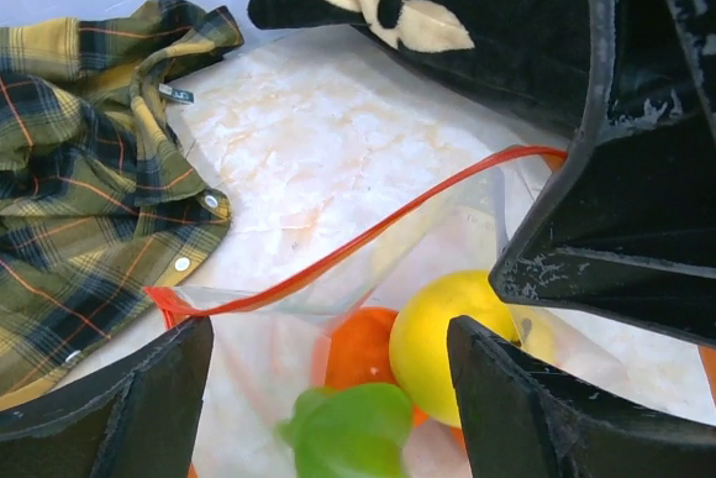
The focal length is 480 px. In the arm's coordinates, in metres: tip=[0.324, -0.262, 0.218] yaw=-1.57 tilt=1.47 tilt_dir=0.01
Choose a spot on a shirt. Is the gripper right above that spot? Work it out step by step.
Shirt: pixel (67, 200)
Going straight down, the gripper lands at: (344, 418)
Error right in the image ≈ -0.224 m
Error up in the image ≈ 0.189 m
Image right, in the arm's axes = (cos(yaw), sin(yaw)) = (cos(-1.57), sin(-1.57)) = (0.001, -1.000)
Image up, in the arm's axes = (-sin(yaw), cos(yaw)) = (1.000, 0.001)
Move = error right × image right + error up × image up = -0.224 × (0.001, -1.000) + 0.189 × (1.000, 0.001) = (0.189, 0.224) m
New position = tip + move = (0.324, -0.262) + (0.189, 0.224) = (0.513, -0.038) m
Distance to move = √(0.189² + 0.224²) = 0.293 m
Lined up (within 0.02 m)? 0.293 ≥ 0.02, so no
